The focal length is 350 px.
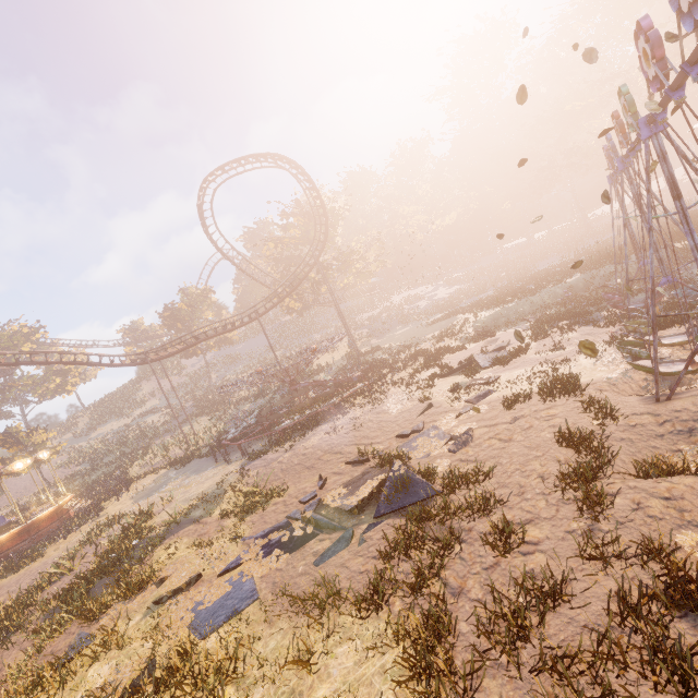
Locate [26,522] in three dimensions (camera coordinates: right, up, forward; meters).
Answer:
(-20.24, -10.93, 21.92)

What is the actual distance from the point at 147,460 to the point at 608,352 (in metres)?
35.0

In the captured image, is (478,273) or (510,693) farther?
(478,273)

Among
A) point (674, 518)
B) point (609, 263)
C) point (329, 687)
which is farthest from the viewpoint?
point (609, 263)

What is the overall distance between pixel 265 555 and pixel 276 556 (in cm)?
37

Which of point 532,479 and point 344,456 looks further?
point 344,456

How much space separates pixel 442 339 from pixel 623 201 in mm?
16326

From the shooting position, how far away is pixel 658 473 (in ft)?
21.2

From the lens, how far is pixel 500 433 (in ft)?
34.1

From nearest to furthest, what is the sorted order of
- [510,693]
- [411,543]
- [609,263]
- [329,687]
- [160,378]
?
[510,693] < [329,687] < [411,543] < [609,263] < [160,378]

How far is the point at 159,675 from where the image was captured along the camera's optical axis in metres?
6.92

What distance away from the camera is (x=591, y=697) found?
3.75 metres

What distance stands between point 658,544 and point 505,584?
7.49ft

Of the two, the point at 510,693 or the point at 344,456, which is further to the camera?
the point at 344,456

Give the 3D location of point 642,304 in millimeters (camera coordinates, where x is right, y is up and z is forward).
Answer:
(13804, 2074, 16391)

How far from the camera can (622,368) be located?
11641 millimetres

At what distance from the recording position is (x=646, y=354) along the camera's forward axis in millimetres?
9414

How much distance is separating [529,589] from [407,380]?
50.2 ft

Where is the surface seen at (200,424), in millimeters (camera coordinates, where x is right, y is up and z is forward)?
(-17542, -8932, 41125)

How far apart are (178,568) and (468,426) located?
32.4 feet

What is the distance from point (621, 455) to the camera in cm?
761

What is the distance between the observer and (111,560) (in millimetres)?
12477

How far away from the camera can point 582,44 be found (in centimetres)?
5328
